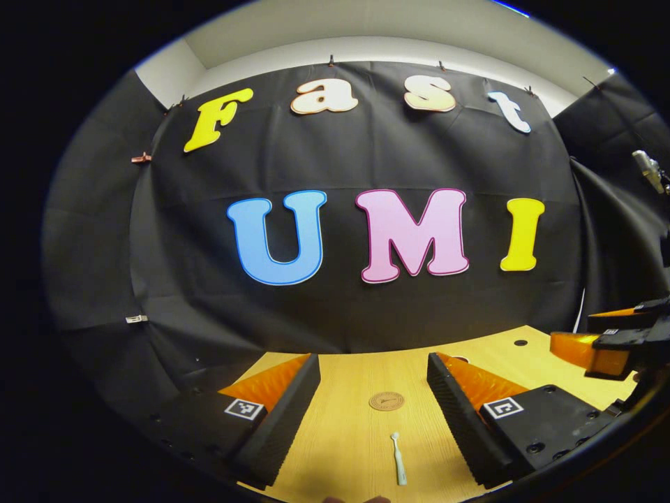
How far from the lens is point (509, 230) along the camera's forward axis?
611 mm

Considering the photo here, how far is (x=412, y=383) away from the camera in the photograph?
494 mm

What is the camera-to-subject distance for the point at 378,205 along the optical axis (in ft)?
2.177

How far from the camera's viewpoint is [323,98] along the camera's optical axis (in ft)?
2.226

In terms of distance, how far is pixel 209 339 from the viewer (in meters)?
0.693

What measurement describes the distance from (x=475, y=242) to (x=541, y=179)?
46.3 centimetres

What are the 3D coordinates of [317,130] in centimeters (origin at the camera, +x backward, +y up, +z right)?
(-68.0, 47.9, -8.1)

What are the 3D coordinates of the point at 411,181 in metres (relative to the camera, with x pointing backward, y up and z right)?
(-0.650, 0.254, 0.236)

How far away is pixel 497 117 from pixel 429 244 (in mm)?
690

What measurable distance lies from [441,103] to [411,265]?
72.5 cm

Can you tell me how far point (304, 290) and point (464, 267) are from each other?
0.535 metres

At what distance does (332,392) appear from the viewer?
0.511 m

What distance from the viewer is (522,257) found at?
23.91 inches

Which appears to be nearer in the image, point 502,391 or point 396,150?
point 502,391

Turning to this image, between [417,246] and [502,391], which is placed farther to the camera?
[417,246]

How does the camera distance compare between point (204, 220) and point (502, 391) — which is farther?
point (204, 220)

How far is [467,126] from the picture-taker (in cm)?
59.5

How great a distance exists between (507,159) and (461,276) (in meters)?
0.544

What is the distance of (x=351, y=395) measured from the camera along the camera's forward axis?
1.618ft

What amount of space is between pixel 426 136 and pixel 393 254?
490 millimetres

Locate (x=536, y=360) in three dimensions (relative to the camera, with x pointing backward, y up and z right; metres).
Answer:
(-0.395, -0.393, 0.602)
